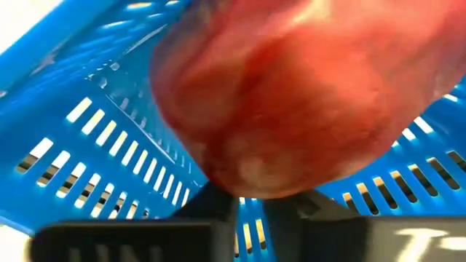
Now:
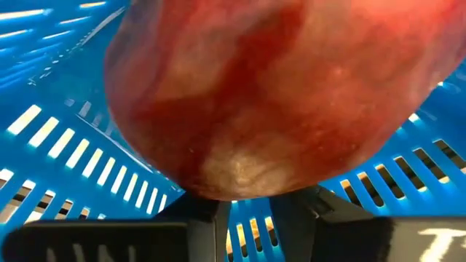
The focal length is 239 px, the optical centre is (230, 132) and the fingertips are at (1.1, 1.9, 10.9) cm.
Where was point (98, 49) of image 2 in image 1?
[146, 52]
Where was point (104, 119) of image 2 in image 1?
[139, 114]
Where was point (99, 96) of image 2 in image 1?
[140, 92]
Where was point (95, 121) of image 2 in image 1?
[133, 114]
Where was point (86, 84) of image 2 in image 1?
[131, 81]
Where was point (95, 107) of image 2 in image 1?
[133, 102]
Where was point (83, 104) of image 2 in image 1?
[123, 99]
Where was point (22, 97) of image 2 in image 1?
[79, 89]
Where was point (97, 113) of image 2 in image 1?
[134, 108]
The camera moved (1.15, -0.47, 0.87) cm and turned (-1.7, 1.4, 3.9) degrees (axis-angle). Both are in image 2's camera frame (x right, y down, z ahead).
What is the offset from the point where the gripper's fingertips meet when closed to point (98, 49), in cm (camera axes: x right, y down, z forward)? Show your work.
Match in image 1: (146, 52)
Lens distortion: small
Corrected for the turn = (146, 52) rotated by (1.7, -1.4, -3.9) degrees = (133, 49)
Parallax in x = 133 - 98 = 35 px
Pixels from centre = 133 - 230 = -97 px
Depth = (focal length * move right - pixels from centre * move ahead) / parallax = (239 * 1.15 - (-97) * 0.87) / 35 = (274.85 - (-84.39)) / 35 = 359.24 / 35 = 10.3 cm
Right of the camera = (x - centre x) * depth / focal length = (98 - 230) * 10.3 / 239 = -5.7 cm
Down from the camera = (y - centre y) * depth / focal length = (49 - 132) * 10.3 / 239 = -3.6 cm
Offset = (right, down, depth) - fingertips = (-5.7, -3.6, 10.3) - (1.1, 1.9, 10.9) = (-6.8, -5.5, -0.6) cm
If I closed now, would that point be between the fingertips? no
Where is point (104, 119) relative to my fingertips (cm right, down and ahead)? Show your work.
Match in image 1: (139, 114)
Lens distortion: small
Corrected for the turn = (139, 114) rotated by (1.7, -1.4, -3.9) degrees = (131, 113)
Parallax in x = 131 - 104 = 27 px
Pixels from centre = 131 - 230 = -99 px
Depth = (focal length * move right - pixels from centre * move ahead) / parallax = (239 * 1.15 - (-99) * 0.87) / 27 = (274.85 - (-86.13)) / 27 = 360.98 / 27 = 13.4 cm
Right of the camera = (x - centre x) * depth / focal length = (104 - 230) * 13.4 / 239 = -7.1 cm
Down from the camera = (y - centre y) * depth / focal length = (119 - 132) * 13.4 / 239 = -0.7 cm
Offset = (right, down, depth) - fingertips = (-7.1, -0.7, 13.4) - (1.1, 1.9, 10.9) = (-8.2, -2.6, 2.5) cm
If I closed now, would that point be between the fingertips? no
